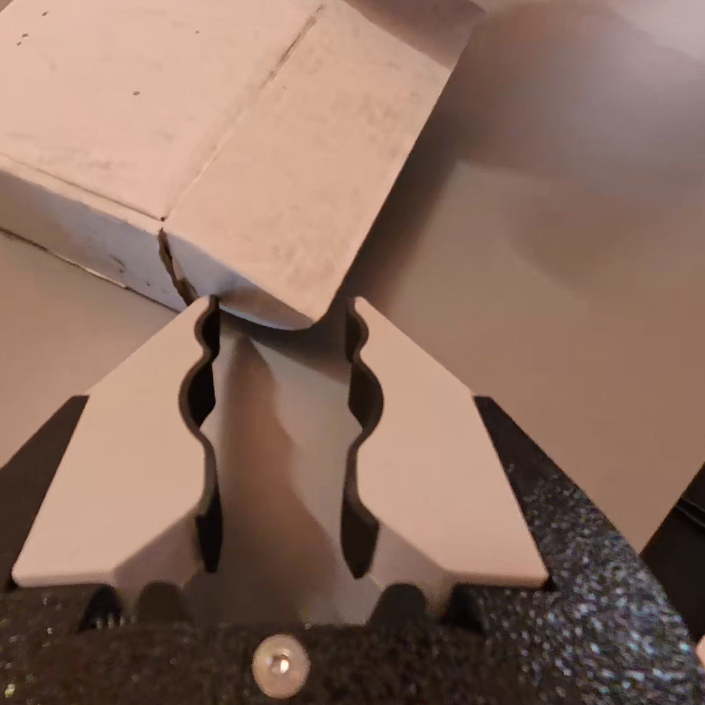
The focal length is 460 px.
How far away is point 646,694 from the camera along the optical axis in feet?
0.19

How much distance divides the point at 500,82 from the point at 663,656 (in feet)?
0.79

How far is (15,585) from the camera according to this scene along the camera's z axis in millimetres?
55

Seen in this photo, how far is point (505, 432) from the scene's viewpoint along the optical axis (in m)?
0.09

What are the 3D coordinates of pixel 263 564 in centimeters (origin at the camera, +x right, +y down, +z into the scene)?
(-2.9, 6.6, 14.1)

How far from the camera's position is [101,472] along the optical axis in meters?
0.07

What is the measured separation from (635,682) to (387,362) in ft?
0.21

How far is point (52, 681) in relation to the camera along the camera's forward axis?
4.4 cm

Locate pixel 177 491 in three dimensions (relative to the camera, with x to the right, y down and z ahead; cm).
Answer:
(-2.9, 2.2, 7.1)

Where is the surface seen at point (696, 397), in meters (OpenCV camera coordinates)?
(0.116, 0.016, 0.181)

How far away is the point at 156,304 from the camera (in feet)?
0.56

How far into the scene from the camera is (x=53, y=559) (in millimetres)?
59

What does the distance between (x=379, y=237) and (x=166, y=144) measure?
0.298 feet

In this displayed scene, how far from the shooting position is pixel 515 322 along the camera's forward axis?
0.18 meters

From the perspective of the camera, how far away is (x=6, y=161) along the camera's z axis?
0.12 m
